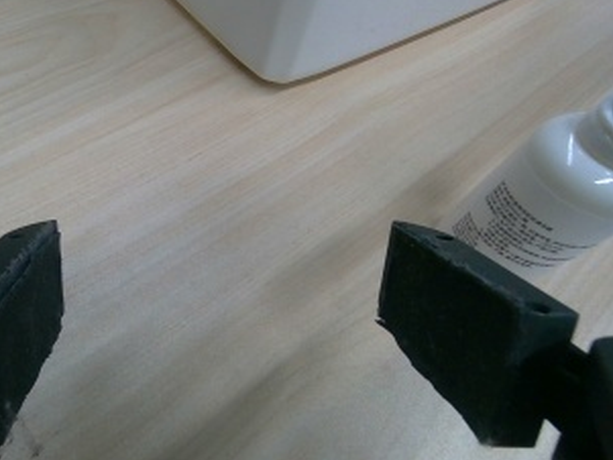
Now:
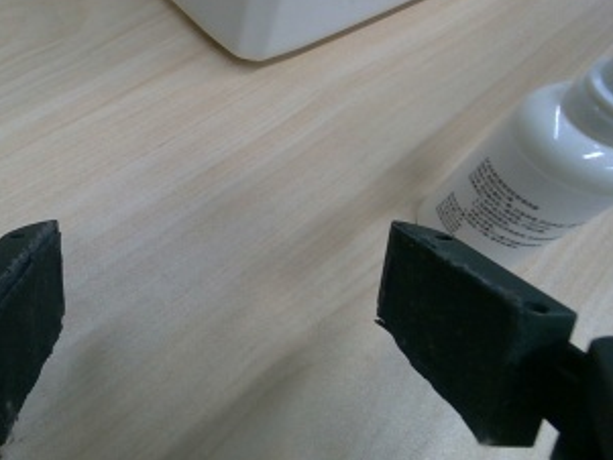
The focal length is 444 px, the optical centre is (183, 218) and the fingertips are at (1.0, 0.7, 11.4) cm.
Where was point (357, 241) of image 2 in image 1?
[376, 256]
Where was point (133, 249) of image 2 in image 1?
[163, 256]
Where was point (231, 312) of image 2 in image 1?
[256, 319]
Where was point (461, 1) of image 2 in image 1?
[475, 31]
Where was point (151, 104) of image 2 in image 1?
[180, 121]
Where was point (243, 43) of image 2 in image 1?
[269, 66]
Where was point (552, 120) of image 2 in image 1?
[565, 147]
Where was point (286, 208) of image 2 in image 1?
[307, 223]
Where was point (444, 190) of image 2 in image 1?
[461, 210]
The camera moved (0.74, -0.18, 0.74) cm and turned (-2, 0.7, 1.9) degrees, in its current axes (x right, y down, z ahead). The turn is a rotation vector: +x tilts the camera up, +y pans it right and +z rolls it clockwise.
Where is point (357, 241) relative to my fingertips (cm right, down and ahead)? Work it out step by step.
In image 1: (376, 256)
Lens distortion: small
Without the rotation = (376, 256) rotated by (2, -0.7, -1.9) degrees = (370, 234)
Shift in x = 370 − 357 = 13 px
Pixels from centre = 370 − 183 = 187 px
Depth = (focal length × move right − pixels from centre × move ahead) ÷ shift = (444 × 0.74 − 187 × 0.74) ÷ 13 = (328.56 − 138.38) ÷ 13 = 190.18 ÷ 13 = 14.6 cm
Right of the camera = (x − centre x) × depth ÷ focal length = (357 − 183) × 14.6 ÷ 444 = 5.7 cm
Down from the camera = (y − centre y) × depth ÷ focal length = (241 − 218) × 14.6 ÷ 444 = 0.8 cm
From the fingertips = (right, down, depth) − fingertips = (5.7, 0.8, 14.6) − (1.0, 0.7, 11.4) = (4.7, 0.1, 3.2) cm
Would closing now pinch that exact spot? no
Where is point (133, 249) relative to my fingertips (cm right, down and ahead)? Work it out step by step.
In image 1: (163, 256)
Lens distortion: small
Without the rotation = (163, 256) rotated by (2, -0.7, -1.9) degrees = (159, 241)
Shift in x = 159 − 133 = 26 px
Pixels from centre = 159 − 183 = -24 px
Depth = (focal length × move right − pixels from centre × move ahead) ÷ shift = (444 × 0.74 − (-24) × 0.74) ÷ 26 = (328.56 − (-17.76)) ÷ 26 = 346.32 ÷ 26 = 13.3 cm
Right of the camera = (x − centre x) × depth ÷ focal length = (133 − 183) × 13.3 ÷ 444 = -1.5 cm
Down from the camera = (y − centre y) × depth ÷ focal length = (249 − 218) × 13.3 ÷ 444 = 0.9 cm
From the fingertips = (right, down, depth) − fingertips = (-1.5, 0.9, 13.3) − (1.0, 0.7, 11.4) = (-2.5, 0.2, 1.9) cm
Would closing now pinch that exact spot? no
